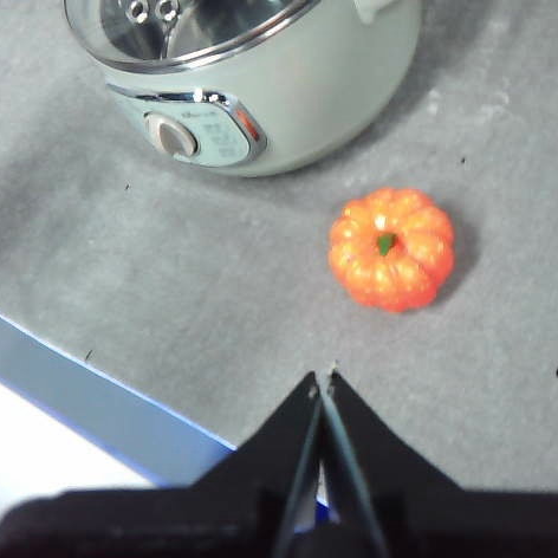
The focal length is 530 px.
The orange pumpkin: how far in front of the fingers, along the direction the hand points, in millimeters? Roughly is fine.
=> 194
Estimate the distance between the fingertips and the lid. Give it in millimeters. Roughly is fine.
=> 420
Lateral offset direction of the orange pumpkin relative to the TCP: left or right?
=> right
